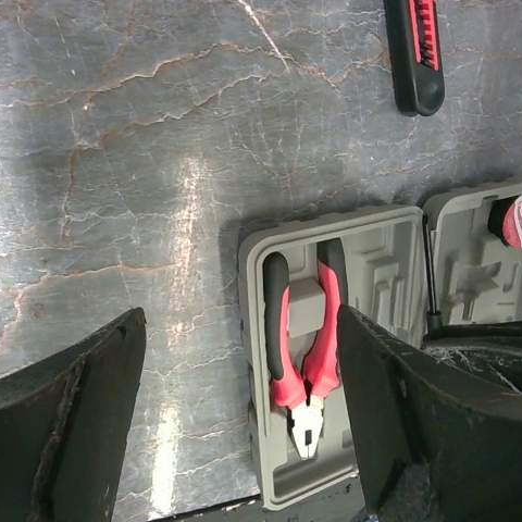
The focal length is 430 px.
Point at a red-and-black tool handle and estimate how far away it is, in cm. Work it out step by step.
Position in the image: (411, 19)
Edges: (390, 59), (441, 54)
Size in pixels = sqrt((441 - 390)^2 + (59 - 54)^2) = 51 px
True size ≈ 2.7 cm
Distance from the camera = focal length * true size / size in pixels = 430 * 2.7 / 51 = 22.8 cm
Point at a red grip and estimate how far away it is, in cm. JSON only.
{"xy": [288, 392], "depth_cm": 26.1}
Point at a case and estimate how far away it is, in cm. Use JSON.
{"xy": [489, 280], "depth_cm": 32.9}
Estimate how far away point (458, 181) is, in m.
0.294
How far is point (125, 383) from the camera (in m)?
0.122
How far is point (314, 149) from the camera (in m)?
0.240
